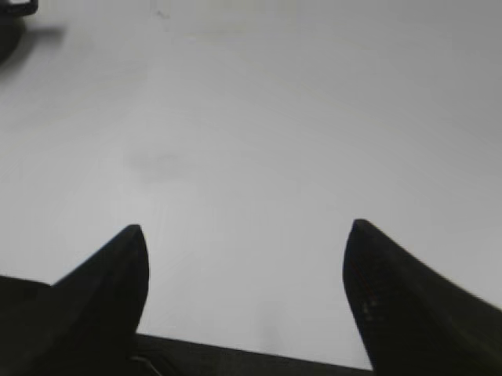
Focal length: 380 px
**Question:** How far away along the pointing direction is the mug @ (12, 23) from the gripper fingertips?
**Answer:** 28.3 centimeters

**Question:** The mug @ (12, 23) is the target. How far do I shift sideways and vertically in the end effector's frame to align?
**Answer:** 21.0 centimeters left / 5.2 centimeters up

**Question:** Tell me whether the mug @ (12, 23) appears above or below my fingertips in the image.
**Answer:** above

